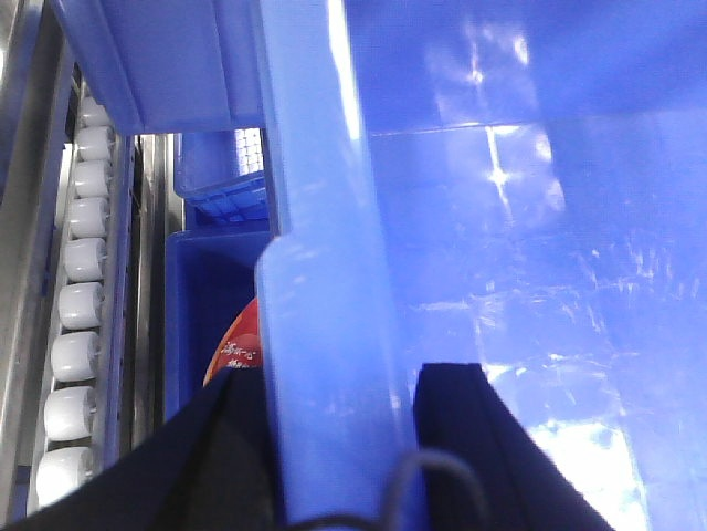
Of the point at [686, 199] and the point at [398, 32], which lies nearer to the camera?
The point at [398, 32]

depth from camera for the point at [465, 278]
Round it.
11 inches

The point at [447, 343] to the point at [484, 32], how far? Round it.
6 inches

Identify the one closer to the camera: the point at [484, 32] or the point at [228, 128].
The point at [484, 32]

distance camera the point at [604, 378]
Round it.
11 inches

